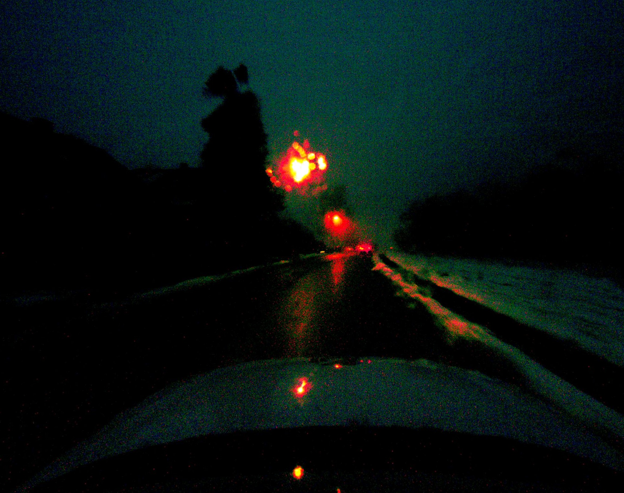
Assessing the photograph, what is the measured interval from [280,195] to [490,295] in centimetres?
3083

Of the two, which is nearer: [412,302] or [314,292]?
[412,302]

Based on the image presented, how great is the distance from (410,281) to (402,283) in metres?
0.57

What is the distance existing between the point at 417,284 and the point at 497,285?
217cm

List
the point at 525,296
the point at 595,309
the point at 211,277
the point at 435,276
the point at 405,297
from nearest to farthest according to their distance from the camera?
the point at 595,309 < the point at 525,296 < the point at 405,297 < the point at 435,276 < the point at 211,277

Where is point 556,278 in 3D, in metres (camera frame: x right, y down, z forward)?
(9.73, 1.24, 11.73)

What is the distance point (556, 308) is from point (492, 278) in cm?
487

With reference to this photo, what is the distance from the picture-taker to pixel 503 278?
10.4m

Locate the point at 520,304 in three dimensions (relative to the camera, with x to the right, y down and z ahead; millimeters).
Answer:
(3900, 1078, 5573)

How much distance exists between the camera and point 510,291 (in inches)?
270

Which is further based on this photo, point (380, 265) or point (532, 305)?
point (380, 265)

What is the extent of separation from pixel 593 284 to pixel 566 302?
6.34 metres

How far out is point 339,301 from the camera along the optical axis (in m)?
7.62

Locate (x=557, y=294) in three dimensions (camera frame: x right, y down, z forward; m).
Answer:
(5.71, 1.10, 6.85)

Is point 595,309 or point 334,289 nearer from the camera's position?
point 595,309

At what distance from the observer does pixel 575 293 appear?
23.9ft

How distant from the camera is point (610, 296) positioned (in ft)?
22.6

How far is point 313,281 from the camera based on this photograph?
11614 mm

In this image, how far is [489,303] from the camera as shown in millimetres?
6117

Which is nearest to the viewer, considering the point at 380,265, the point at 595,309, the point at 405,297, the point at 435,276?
the point at 595,309

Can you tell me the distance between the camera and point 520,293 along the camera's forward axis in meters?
6.52

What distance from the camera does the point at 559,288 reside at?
7939 millimetres

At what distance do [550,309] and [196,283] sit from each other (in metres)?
10.3
